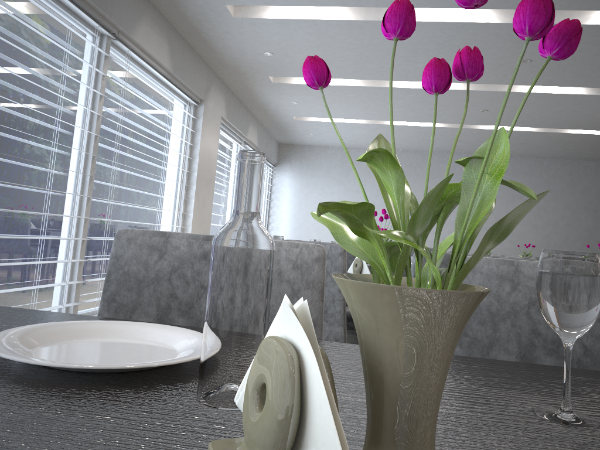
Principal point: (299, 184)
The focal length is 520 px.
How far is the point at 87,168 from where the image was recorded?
137 inches

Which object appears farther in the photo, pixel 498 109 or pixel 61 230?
pixel 498 109

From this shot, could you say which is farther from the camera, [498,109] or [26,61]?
[498,109]

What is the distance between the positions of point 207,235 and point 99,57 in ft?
10.1

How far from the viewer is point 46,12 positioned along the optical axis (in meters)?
2.91

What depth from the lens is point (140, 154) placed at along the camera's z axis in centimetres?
437

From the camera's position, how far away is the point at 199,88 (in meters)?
5.21

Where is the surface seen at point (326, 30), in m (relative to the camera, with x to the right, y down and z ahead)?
(0.22, -1.28, 4.29)

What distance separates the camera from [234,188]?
735 centimetres

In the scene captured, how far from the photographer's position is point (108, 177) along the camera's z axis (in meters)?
3.87

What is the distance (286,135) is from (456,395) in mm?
8421

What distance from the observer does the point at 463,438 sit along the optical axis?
367mm

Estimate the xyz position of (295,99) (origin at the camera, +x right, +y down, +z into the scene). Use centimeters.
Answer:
(-6, -106, 652)

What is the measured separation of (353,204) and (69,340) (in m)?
0.43

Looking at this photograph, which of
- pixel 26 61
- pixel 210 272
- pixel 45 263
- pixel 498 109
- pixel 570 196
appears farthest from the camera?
pixel 570 196

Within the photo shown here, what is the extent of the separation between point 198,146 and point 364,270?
12.0 feet

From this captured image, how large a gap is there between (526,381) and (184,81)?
15.1 ft

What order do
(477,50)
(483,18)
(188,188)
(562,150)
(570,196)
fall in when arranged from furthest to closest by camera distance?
(570,196), (562,150), (188,188), (483,18), (477,50)

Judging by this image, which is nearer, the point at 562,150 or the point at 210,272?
the point at 210,272

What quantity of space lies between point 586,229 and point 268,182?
5539 mm

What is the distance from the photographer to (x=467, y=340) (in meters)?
0.81

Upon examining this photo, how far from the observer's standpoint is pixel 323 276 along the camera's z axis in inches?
34.5

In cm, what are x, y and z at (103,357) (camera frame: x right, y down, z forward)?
(-19, 17, 50)
